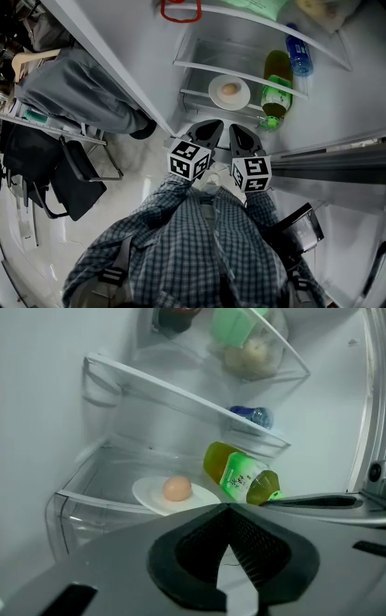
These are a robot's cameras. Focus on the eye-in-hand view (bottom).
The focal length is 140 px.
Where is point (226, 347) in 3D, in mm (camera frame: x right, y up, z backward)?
(87, 361, -345)

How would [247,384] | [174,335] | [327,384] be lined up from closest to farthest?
1. [327,384]
2. [174,335]
3. [247,384]

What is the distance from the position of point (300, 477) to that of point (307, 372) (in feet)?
0.882

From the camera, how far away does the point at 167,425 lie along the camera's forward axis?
44.3cm

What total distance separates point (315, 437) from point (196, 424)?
1.182ft

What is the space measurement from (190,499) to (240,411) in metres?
0.268

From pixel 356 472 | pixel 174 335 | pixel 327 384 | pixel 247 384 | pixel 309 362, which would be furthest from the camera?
pixel 247 384

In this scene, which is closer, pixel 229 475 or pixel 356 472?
pixel 356 472

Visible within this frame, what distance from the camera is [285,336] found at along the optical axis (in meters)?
0.244

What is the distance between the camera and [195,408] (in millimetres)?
448

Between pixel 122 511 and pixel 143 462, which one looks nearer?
pixel 122 511

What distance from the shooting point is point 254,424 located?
22.8cm

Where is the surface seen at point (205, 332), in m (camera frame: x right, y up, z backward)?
(0.017, 0.420, -0.345)

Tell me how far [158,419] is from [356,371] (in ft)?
1.741

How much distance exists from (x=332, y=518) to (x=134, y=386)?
47.9 centimetres

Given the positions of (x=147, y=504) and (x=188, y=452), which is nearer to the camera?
(x=147, y=504)

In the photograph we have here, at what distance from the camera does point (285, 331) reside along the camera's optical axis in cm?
23.6

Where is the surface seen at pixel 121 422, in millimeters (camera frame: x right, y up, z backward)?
(-211, 106, -397)

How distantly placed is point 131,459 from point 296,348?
604 millimetres

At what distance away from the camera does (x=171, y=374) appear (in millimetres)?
389

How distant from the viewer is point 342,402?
0.536 ft

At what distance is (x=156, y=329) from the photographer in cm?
30.5

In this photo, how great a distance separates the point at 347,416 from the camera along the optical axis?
15.8cm
